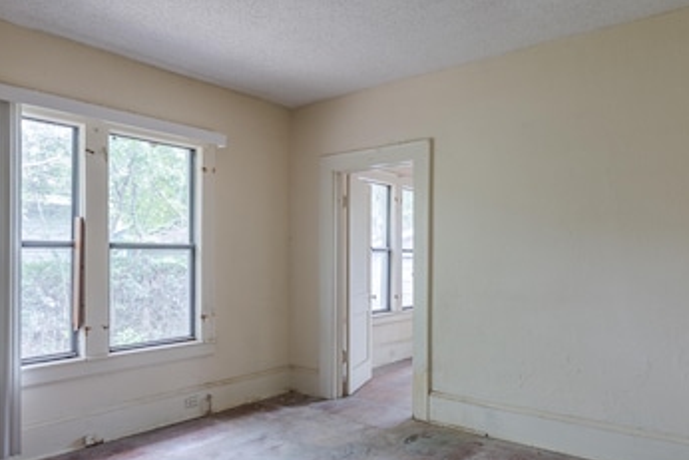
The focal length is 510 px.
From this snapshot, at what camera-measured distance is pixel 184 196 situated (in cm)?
401

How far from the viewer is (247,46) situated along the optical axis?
3471 mm

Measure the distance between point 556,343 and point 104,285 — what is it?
3032 mm

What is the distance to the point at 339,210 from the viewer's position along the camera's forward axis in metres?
4.69

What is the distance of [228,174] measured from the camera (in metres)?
4.29

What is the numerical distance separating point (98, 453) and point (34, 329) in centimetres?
90

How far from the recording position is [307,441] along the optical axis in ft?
11.3

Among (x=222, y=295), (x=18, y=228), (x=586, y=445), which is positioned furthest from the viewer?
(x=222, y=295)

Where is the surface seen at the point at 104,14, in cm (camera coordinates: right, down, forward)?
(-142, -125, 292)

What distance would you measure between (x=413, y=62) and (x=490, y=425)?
2662 millimetres

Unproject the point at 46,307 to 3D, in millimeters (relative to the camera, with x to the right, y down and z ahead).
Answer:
(-1916, 501, 3051)

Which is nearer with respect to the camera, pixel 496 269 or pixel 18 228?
pixel 18 228

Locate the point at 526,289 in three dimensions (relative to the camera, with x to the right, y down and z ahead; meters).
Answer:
(1.20, 0.42, 3.65)

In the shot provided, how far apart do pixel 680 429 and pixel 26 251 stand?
3982 mm

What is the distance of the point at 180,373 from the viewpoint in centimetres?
380

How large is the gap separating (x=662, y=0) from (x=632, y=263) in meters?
1.47

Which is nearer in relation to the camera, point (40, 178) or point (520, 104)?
point (40, 178)

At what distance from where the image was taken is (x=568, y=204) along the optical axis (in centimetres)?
354

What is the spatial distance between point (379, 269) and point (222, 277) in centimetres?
267

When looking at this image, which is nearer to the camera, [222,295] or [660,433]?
[660,433]

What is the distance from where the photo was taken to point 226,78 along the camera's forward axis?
409 centimetres

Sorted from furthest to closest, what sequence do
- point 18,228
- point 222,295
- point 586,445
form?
point 222,295 → point 586,445 → point 18,228

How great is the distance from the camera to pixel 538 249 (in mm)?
3624
